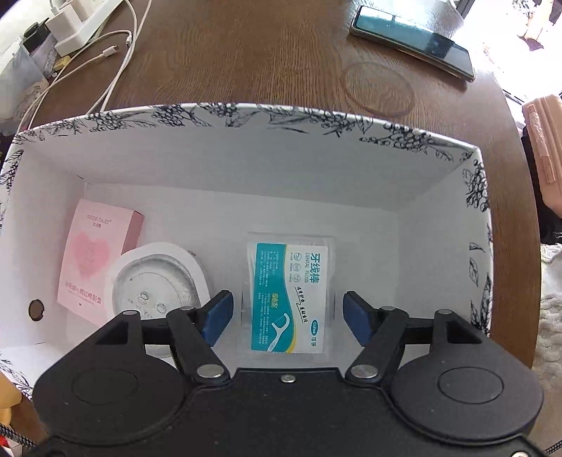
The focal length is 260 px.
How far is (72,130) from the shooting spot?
0.10 meters

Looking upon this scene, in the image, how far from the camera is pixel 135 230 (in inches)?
6.68

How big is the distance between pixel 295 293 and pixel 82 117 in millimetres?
148

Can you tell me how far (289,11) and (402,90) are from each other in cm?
18.0

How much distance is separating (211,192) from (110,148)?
80 millimetres

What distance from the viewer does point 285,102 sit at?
207mm

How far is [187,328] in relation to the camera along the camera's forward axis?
83mm

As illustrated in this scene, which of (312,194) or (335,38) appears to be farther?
(335,38)

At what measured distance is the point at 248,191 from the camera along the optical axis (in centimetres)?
17.5

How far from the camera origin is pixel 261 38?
22.9 cm

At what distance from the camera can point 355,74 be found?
21.6 cm

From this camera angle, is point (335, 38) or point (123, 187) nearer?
point (123, 187)

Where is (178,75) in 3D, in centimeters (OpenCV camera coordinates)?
(-11.2, -16.1, 21.8)

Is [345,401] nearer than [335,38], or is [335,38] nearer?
[345,401]

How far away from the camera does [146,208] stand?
0.18 metres

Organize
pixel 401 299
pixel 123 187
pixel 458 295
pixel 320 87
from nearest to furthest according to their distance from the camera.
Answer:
pixel 458 295
pixel 401 299
pixel 123 187
pixel 320 87

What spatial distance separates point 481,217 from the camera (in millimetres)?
85

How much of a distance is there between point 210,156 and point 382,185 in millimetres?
96

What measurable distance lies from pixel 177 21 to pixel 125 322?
14.55 inches

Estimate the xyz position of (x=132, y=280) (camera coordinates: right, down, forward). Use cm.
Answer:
(-9.7, 3.0, 14.2)

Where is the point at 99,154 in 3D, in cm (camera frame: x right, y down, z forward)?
(-12.0, -4.9, 13.0)

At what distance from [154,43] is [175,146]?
0.818 ft

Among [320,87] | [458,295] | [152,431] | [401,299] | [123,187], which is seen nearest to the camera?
[152,431]
